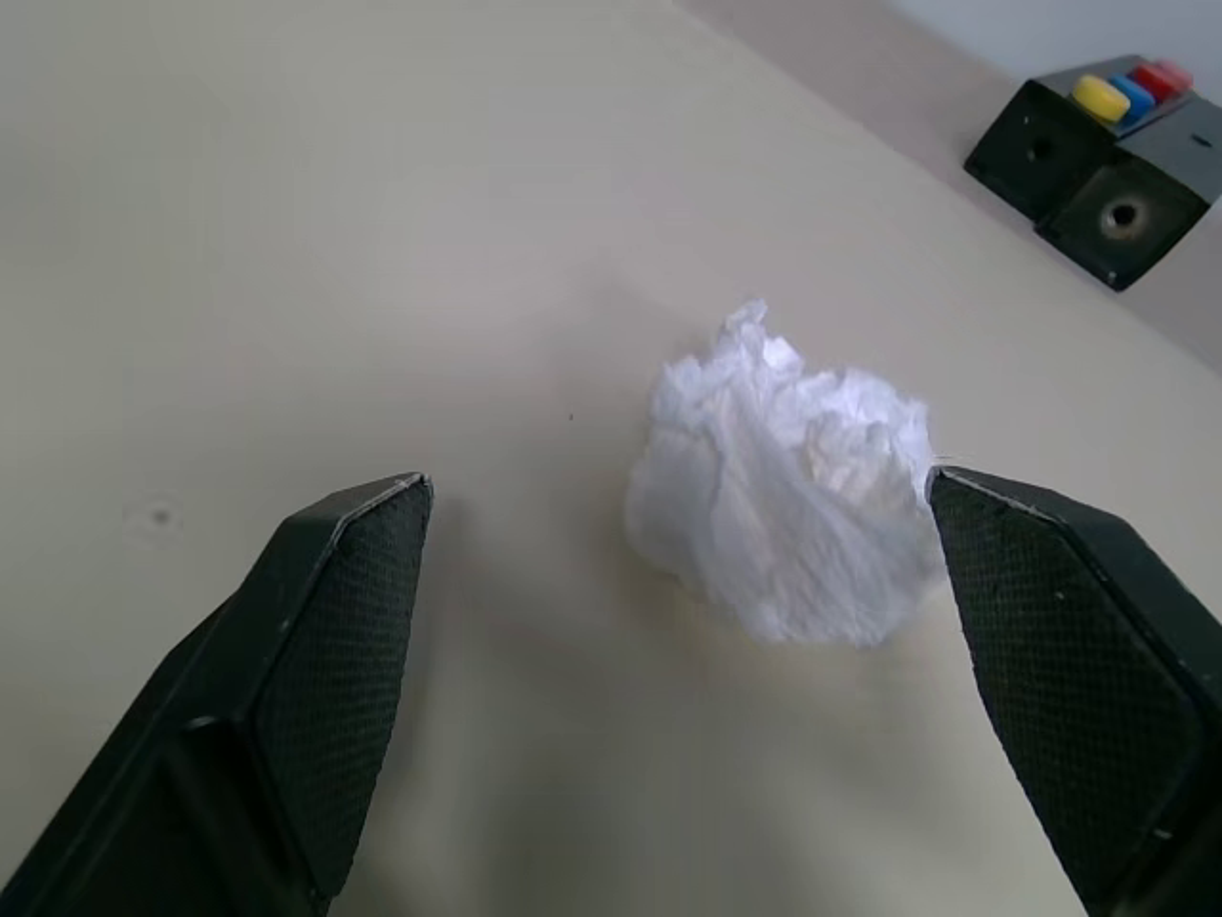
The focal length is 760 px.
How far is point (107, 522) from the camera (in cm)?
10.0
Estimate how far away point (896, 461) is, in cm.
10.5
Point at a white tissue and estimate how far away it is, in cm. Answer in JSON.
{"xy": [778, 478], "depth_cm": 10.6}
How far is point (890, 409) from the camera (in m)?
0.114
